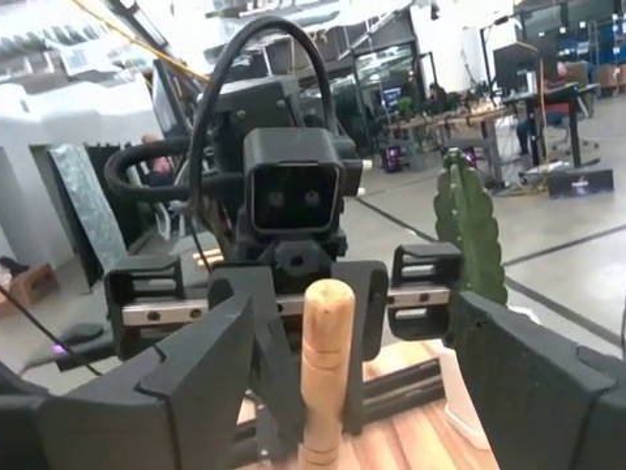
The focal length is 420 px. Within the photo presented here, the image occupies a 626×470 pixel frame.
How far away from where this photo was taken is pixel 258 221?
22.5 cm

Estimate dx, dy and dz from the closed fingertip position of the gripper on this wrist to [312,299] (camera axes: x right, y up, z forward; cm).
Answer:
(-1.1, -0.1, 2.5)

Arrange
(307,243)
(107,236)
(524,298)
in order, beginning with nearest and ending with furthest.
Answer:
(307,243) → (524,298) → (107,236)

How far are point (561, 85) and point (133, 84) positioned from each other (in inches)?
201.88

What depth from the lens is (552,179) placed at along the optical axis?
13.530 ft

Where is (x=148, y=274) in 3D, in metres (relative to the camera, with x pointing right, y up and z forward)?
(-0.082, -0.020, 0.211)

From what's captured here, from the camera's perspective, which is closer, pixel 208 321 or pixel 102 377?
pixel 102 377

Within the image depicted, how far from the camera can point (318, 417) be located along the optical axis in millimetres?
151

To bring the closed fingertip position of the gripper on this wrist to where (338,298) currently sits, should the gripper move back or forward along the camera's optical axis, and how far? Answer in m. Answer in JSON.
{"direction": "forward", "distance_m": 0.024}

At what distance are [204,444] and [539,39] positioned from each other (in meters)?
5.211

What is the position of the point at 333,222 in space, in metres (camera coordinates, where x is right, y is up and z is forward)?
(0.011, 0.007, 0.234)

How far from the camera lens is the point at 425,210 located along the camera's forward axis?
15.772ft

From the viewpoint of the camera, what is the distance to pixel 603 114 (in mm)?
5920

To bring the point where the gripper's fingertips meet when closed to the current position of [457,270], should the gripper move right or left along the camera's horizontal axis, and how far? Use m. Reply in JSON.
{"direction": "right", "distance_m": 0.069}

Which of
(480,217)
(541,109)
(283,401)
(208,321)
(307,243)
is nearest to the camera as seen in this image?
(208,321)

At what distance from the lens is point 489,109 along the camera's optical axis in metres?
4.980

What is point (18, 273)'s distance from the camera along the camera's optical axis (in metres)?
5.282

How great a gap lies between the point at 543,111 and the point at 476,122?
2.972 feet

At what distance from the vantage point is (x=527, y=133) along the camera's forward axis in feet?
15.802

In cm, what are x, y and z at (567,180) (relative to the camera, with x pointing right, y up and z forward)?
(246.2, 52.2, 404.3)

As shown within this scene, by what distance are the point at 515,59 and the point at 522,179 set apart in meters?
1.288

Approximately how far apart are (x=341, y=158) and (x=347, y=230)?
4.655 m

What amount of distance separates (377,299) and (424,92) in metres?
6.136

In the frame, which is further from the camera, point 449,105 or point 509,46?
point 449,105

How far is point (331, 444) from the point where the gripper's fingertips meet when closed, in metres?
0.077

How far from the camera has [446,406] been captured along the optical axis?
58.5 cm

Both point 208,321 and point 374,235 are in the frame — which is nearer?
point 208,321
